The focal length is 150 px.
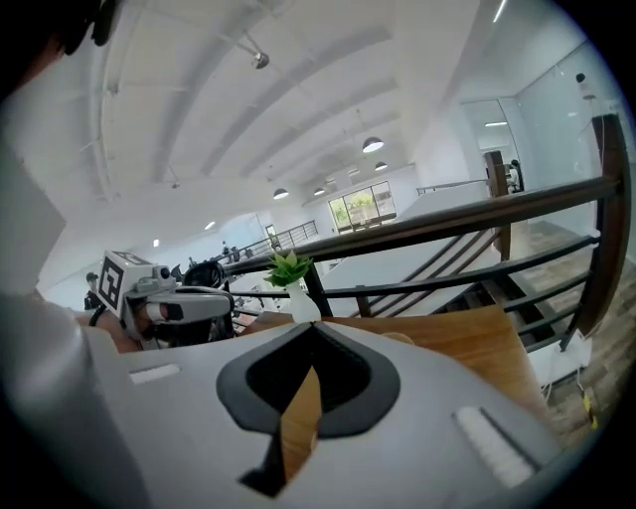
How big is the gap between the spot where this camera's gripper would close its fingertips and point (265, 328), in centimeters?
65.0

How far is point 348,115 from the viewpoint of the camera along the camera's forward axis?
3.245 m

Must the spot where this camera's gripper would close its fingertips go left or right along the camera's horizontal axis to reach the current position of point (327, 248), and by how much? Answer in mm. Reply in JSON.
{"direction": "right", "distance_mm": 56}

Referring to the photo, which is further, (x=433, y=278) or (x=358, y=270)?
(x=358, y=270)

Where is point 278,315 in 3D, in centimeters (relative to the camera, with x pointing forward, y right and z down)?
(70.9, -17.7, 33.0)

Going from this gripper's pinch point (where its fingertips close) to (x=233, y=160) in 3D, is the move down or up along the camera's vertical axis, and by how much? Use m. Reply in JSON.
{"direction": "up", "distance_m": 2.716}

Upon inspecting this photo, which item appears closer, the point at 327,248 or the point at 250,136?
the point at 327,248

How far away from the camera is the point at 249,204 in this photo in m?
5.175

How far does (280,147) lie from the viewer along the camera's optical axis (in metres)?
4.007

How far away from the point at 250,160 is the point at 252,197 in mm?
1399

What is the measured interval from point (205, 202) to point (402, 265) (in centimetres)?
538.6

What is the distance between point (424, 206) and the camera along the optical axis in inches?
59.32

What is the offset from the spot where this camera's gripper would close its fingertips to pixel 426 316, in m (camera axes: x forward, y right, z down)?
(0.276, 0.358, 0.155)

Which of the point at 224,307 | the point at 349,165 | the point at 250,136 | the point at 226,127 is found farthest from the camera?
the point at 349,165

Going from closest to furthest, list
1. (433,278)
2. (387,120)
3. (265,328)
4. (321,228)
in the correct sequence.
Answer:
(433,278) → (265,328) → (387,120) → (321,228)

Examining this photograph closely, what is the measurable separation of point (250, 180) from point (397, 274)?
5.563 metres

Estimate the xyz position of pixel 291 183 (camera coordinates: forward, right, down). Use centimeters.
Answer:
(631.2, -98.9, -293.3)

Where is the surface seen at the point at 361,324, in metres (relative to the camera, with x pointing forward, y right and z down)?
(0.475, 0.162, 0.258)

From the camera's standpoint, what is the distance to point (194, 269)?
2.013ft

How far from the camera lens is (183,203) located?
3532 millimetres

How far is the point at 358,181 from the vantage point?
6.190 metres

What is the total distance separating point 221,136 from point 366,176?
5.535 m

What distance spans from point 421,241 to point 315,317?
1.465 feet

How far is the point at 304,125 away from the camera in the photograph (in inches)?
134.63

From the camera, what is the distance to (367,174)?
5.910 meters

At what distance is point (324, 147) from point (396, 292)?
5.505m

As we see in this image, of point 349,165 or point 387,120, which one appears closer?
point 387,120
